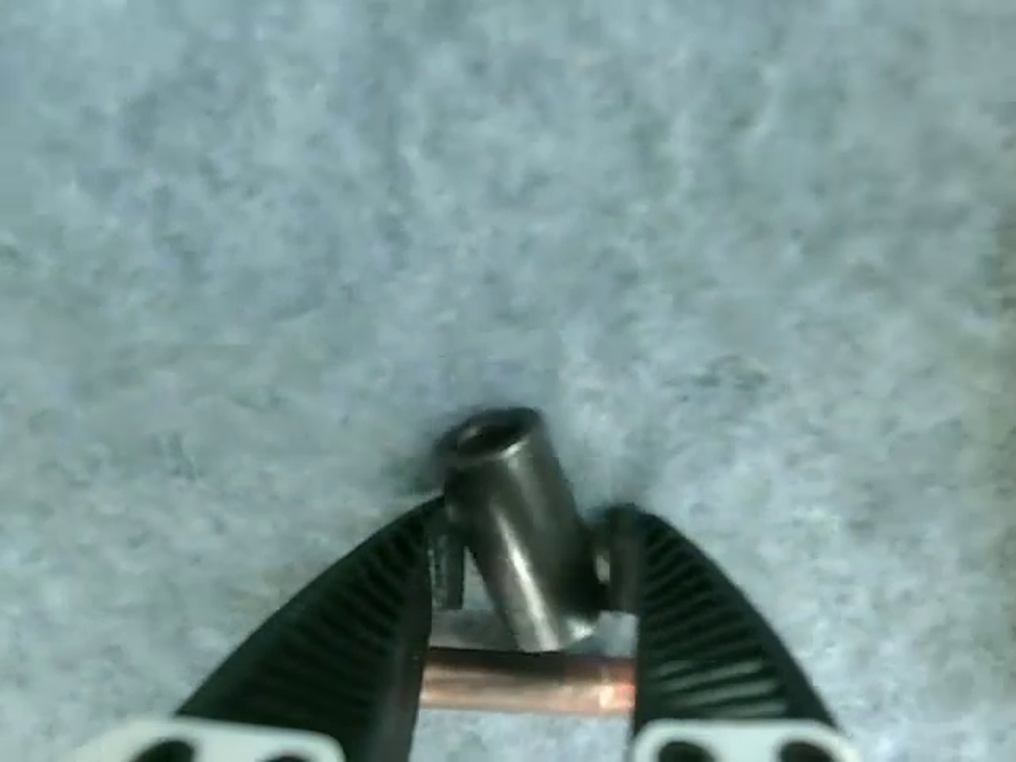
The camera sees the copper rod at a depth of 121 mm.
